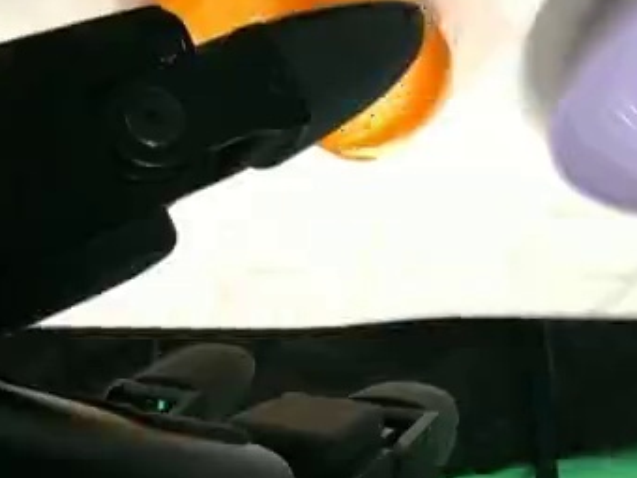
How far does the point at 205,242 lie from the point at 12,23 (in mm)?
184

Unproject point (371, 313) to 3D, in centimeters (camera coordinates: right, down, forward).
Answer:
(3.8, 5.4, 52.2)

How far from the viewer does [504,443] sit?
81.3cm

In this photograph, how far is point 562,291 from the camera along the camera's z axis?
1.590 feet

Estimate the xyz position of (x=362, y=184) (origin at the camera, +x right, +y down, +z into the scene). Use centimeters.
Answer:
(2.0, -2.5, 34.6)

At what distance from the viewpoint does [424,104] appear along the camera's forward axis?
0.240 metres

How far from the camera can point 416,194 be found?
0.355m

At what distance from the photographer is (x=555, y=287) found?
47.7cm

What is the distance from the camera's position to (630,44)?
24.1cm

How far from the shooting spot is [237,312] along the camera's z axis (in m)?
0.515

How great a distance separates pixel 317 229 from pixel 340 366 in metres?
0.434

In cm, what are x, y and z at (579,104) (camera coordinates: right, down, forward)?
(9.1, -4.7, 25.8)

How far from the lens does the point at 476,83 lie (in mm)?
276

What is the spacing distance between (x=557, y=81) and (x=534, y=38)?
2.8cm

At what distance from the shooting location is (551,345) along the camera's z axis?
83.6 cm
